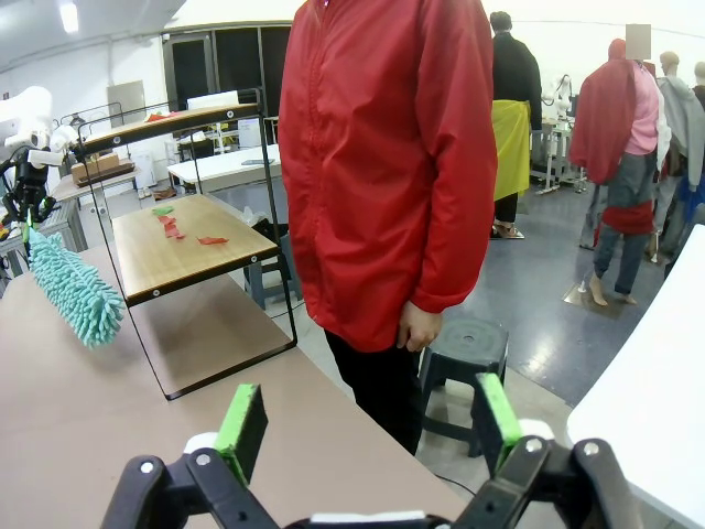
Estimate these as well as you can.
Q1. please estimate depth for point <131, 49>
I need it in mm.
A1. 4878 millimeters, roughly.

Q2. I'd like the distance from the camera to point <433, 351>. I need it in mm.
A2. About 1231 millimeters from the camera.

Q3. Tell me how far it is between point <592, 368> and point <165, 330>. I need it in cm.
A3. That's roughly 175.3 centimeters.

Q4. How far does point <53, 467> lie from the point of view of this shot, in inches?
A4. Estimated at 14.0 inches.

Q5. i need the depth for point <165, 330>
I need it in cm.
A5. 63.3 centimeters, roughly.

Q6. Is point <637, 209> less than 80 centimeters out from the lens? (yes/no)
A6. No

